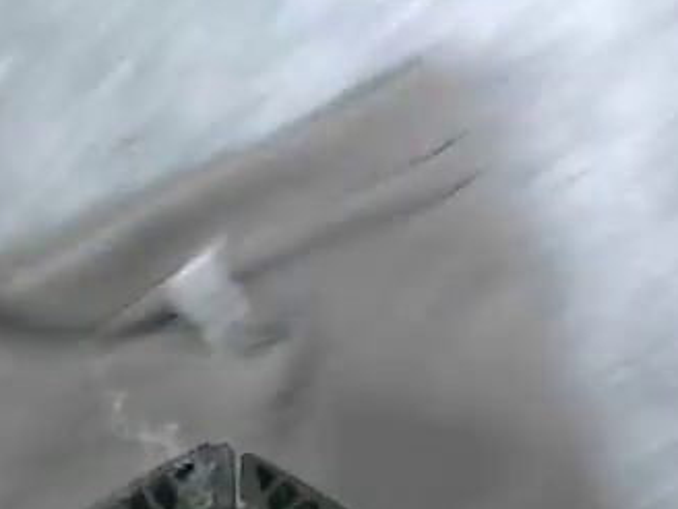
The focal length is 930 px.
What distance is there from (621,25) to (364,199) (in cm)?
5.5

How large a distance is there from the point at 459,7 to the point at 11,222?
8.7 cm

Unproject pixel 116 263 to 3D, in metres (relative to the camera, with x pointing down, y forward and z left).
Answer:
(0.002, 0.164, 0.040)

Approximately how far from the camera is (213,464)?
126 millimetres

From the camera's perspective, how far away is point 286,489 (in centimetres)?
12.1

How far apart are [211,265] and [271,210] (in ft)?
0.049

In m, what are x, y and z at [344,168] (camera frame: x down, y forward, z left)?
(-0.015, 0.170, -0.001)

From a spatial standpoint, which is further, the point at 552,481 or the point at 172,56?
the point at 552,481

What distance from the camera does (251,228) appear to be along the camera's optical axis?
0.168 metres

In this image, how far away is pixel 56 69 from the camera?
0.525ft

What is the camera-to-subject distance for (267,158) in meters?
0.167

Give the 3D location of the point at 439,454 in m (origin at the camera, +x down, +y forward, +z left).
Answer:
(0.039, 0.180, -0.020)

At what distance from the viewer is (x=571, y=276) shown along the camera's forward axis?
17.9 centimetres

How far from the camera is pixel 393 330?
176 mm

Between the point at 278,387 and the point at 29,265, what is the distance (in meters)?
0.050

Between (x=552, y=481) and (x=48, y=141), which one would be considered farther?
(x=552, y=481)

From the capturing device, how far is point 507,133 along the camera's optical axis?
0.173 meters

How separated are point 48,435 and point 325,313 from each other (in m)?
0.056

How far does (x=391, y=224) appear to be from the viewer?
17.3cm
